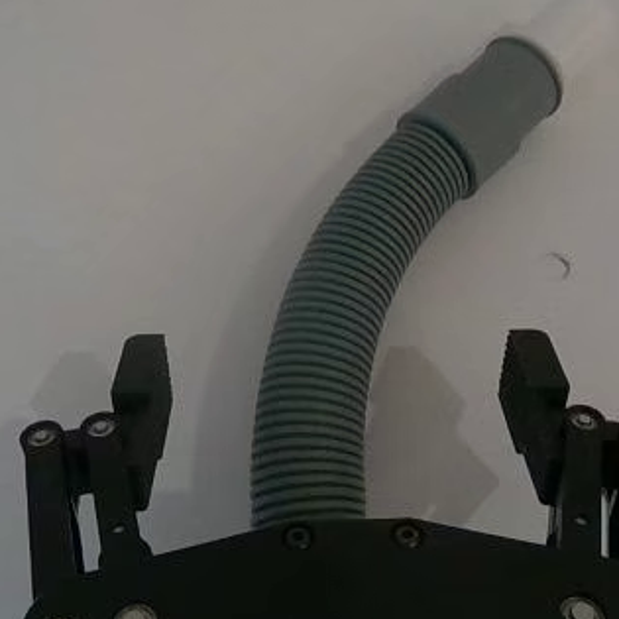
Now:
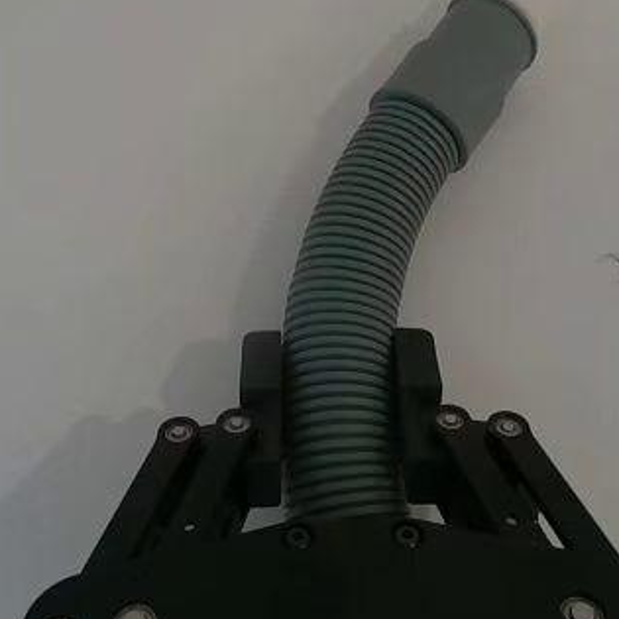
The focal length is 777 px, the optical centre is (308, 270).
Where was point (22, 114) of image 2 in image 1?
[16, 128]
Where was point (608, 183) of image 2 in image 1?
[555, 190]
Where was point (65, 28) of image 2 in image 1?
[58, 49]
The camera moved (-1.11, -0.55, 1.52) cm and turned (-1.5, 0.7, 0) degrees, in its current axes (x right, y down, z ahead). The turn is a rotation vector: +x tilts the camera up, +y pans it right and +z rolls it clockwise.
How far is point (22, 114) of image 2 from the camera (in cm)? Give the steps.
Match in image 1: (16, 128)
Lens distortion: small
Corrected for the turn = (16, 128) rotated by (1.5, -0.7, 0) degrees = (4, 106)
Disparity in x = 4 - 22 = -18 px
Pixels from centre = 4 - 308 = -304 px
Depth = (focal length * move right - pixels from centre * move ahead) / disparity = (777 * (-1.11) - (-304) * 1.52) / (-18) = (-862.47 - (-462.08)) / (-18) = -400.39 / (-18) = 22.2 cm
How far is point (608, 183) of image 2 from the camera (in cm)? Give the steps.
Match in image 1: (555, 190)
Lens distortion: small
Corrected for the turn = (555, 190) rotated by (1.5, -0.7, 0) degrees = (545, 170)
Disparity in x = 545 - 608 = -63 px
Pixels from centre = 545 - 308 = 237 px
Depth = (focal length * move right - pixels from centre * move ahead) / disparity = (777 * (-1.11) - 237 * 1.52) / (-63) = (-862.47 - 360.24) / (-63) = -1222.71 / (-63) = 19.4 cm
